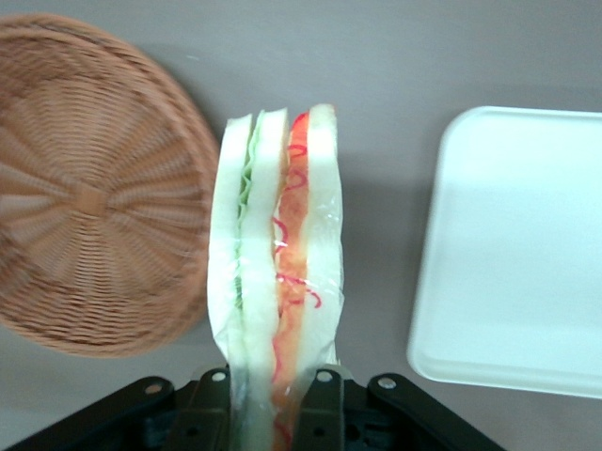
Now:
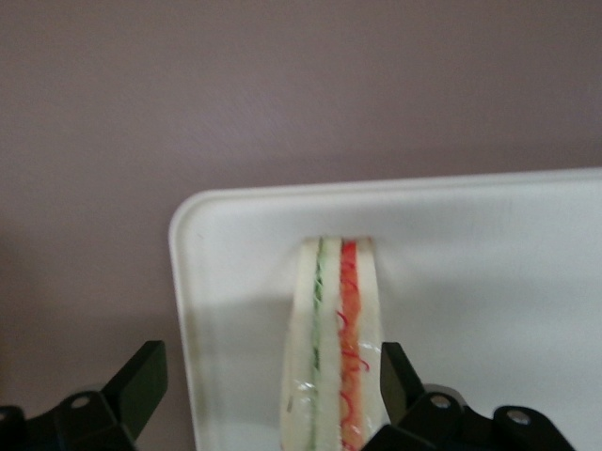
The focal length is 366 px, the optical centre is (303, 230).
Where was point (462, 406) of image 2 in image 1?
on the gripper
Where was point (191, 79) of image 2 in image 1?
out of view
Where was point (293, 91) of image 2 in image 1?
[571, 19]
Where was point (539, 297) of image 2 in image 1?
out of view
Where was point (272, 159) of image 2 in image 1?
[533, 80]
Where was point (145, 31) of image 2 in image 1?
out of view
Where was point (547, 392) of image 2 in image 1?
out of view
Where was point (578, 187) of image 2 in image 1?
out of view
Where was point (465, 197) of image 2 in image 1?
out of view
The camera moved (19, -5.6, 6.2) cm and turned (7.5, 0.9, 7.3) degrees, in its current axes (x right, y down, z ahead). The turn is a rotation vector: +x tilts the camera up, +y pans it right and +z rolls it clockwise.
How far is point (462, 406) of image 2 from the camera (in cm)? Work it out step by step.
In image 1: it moves with the camera, so can't triangulate
Depth: about 10.4 cm
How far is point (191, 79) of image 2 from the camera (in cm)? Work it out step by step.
In image 1: out of view, so can't triangulate
Depth: about 24.7 cm
